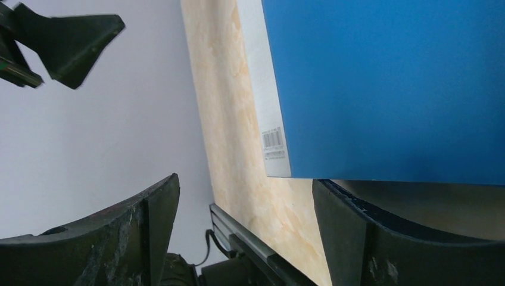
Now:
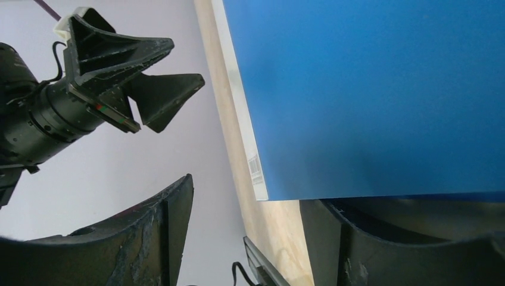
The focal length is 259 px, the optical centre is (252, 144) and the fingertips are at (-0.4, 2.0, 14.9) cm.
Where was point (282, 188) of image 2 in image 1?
[309, 165]
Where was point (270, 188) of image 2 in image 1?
[294, 165]
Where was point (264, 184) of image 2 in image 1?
[287, 160]
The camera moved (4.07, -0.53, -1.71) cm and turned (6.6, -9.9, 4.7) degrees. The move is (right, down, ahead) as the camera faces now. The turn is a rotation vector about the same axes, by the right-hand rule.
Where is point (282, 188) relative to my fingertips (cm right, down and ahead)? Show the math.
In image 1: (309, 165)
Lens distortion: small
Corrected for the turn = (309, 165) rotated by (-6.6, 9.9, -4.7) degrees = (363, 191)
Shift in x = 363 − 282 = 81 px
Pixels from centre = 363 − 252 = 111 px
Depth = (focal length × move right − pixels from centre × move ahead) / shift = (259 × 4.07 − 111 × (-1.71)) / 81 = (1054.13 − (-189.81)) / 81 = 1243.94 / 81 = 15.4 cm
Right of the camera = (x − centre x) × depth / focal length = (282 − 252) × 15.4 / 259 = 1.8 cm
Down from the camera = (y − centre y) × depth / focal length = (188 − 144) × 15.4 / 259 = 2.6 cm
Offset = (right, down, depth) − fingertips = (1.8, 2.6, 15.4) − (-0.4, 2.0, 14.9) = (2.2, 0.6, 0.5) cm
If I closed now, would that point be between the fingertips? maybe
